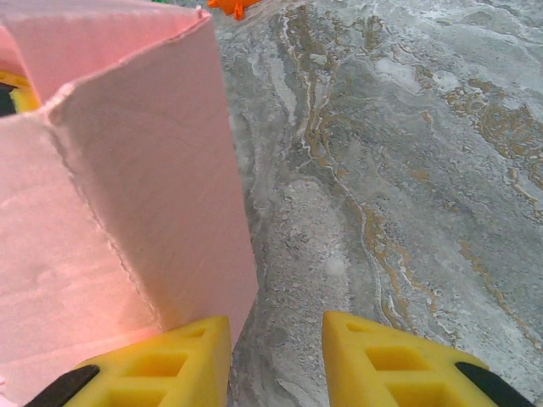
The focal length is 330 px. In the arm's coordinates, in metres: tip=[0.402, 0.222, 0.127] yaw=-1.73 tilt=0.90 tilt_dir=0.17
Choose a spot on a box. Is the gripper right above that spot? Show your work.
Box: at (125, 248)
Where the gripper would land: (350, 334)
Gap right in the picture ≈ -0.013 m
Gap up in the picture ≈ 0.014 m
Picture right, in the arm's axes = (cos(yaw), sin(yaw)) = (cos(-1.73), sin(-1.73)) = (-0.159, -0.987)
Picture up, in the arm's axes = (-sin(yaw), cos(yaw)) = (0.987, -0.159)
Move = gap right × picture right + gap up × picture up = -0.013 × (-0.159, -0.987) + 0.014 × (0.987, -0.159) = (0.016, 0.011) m
Target = tip + move = (0.402, 0.222) + (0.016, 0.011) = (0.418, 0.233) m
Length of the move = √(0.016² + 0.011²) = 0.019 m
Lined up (within 0.02 m)? 0.019 < 0.02, so yes
